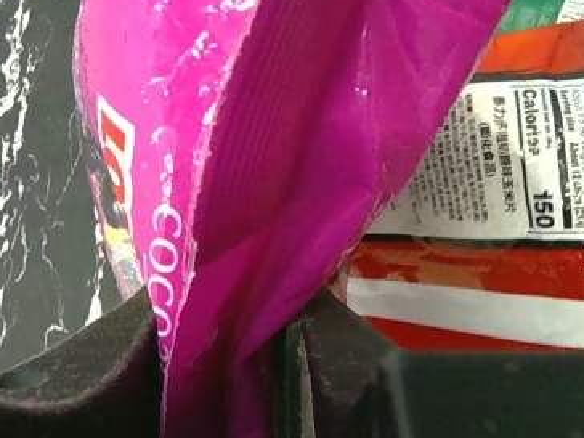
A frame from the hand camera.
Operator: How much distance lies between the spot at pixel 177,425 and the spot at pixel 162,154, point to point? Report lengths in cm. A rough figure will do. Tell me briefly.
Robot: Around 4 cm.
Operator: How much distance lies between the spot at pixel 474,48 and the purple packet near 238,122, point to point? Report lengths in cm. A rough figure will do. Tell me briefly.
Robot: Around 4 cm.
Operator: How much distance lies between the spot at pixel 39,169 and the spot at pixel 61,20, point to point? Report lengths in cm. A rough figure will do. Tell me briefly.
Robot: Around 11 cm.
Operator: How much distance lies between the spot at pixel 578,350 and the spot at pixel 409,304, point to point? Report lengths in cm. A rough figure will do. Tell me briefly.
Robot: Around 6 cm.
Operator: Which is nearest the camera out of the spot at pixel 177,425 and the spot at pixel 61,20? Answer in a sentence.
Robot: The spot at pixel 177,425 is closest.
Operator: Is the spot at pixel 578,350 at a shallower depth than the purple packet near 238,122?
Robot: No.
